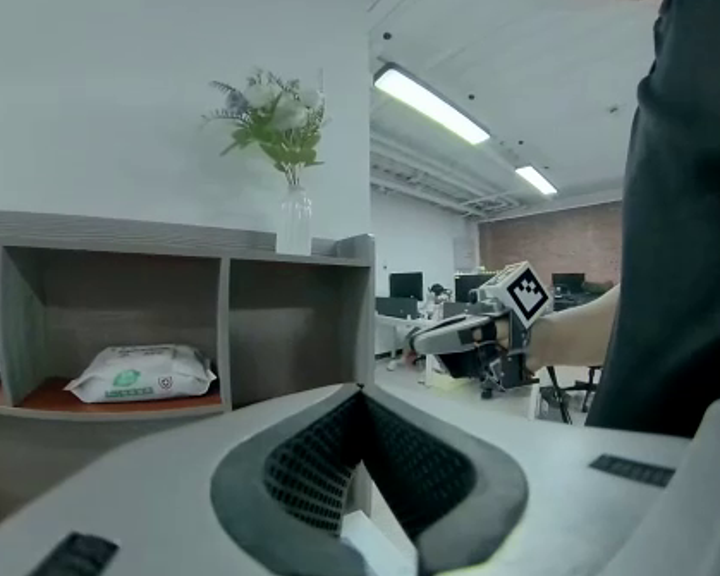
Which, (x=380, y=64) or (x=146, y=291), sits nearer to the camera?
(x=146, y=291)

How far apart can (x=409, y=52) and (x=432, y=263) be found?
356.7 cm

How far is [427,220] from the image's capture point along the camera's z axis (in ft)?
15.029

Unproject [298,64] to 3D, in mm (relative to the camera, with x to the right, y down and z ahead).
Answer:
(-154, -546, 494)

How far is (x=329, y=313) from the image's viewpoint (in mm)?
569

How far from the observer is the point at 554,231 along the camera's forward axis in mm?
4096

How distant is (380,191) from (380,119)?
1655mm

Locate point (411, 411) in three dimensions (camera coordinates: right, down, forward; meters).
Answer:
(0.018, 0.045, 0.089)

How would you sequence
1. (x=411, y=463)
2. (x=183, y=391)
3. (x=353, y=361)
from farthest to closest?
(x=353, y=361), (x=183, y=391), (x=411, y=463)

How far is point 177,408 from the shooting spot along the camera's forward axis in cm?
29.7

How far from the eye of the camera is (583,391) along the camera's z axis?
2.170 meters

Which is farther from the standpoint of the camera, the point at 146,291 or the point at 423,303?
the point at 423,303

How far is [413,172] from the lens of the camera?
374.9cm

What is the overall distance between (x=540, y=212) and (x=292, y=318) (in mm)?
5393

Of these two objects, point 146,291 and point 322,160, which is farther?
point 322,160

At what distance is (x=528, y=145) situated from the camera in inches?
104.34

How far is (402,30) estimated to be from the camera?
1.269 metres

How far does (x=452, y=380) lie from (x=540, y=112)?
3047 millimetres

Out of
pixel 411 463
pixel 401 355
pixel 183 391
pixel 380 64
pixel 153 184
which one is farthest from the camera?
pixel 401 355

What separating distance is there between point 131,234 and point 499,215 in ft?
18.855

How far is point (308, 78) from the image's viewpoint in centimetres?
51.2

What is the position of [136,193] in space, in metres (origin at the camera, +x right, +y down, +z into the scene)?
(-0.382, -0.153, 0.342)

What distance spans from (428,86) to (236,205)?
1.651m
